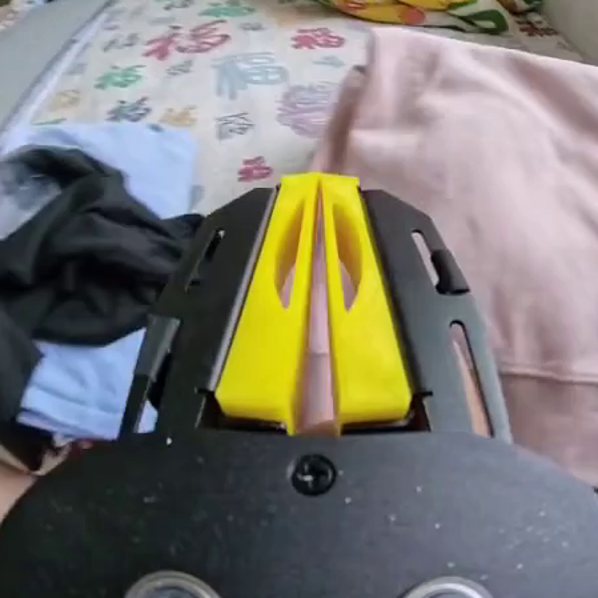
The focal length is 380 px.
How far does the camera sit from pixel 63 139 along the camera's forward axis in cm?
46.4

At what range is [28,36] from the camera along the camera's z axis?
3.188 feet

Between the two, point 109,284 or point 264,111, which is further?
point 264,111

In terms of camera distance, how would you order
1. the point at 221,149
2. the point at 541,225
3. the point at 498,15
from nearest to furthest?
the point at 541,225 < the point at 221,149 < the point at 498,15

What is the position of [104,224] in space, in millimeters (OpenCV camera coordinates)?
(-197, -65, 350)

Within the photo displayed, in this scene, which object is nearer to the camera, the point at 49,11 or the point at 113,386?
the point at 113,386

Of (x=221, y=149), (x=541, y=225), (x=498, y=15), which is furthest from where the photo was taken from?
(x=498, y=15)

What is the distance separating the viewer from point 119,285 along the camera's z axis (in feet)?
1.205

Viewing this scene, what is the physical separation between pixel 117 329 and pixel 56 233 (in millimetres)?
114

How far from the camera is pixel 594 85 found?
29.5 centimetres

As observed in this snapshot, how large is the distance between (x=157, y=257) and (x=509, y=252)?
12.86 inches

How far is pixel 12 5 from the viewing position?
1.247m

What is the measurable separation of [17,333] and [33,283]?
55mm

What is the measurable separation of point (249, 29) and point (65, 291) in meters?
0.927

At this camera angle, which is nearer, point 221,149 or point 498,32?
point 221,149

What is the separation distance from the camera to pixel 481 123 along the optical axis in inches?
12.33

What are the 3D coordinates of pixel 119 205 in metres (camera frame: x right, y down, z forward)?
(-0.192, -0.089, 0.368)

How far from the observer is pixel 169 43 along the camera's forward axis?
85.0 cm

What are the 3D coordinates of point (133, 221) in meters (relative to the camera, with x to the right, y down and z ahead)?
(-0.177, -0.075, 0.378)

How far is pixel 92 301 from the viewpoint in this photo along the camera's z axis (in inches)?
14.12

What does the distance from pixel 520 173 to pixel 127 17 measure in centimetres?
137.4

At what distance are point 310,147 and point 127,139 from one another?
312 millimetres

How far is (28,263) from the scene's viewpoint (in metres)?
0.329
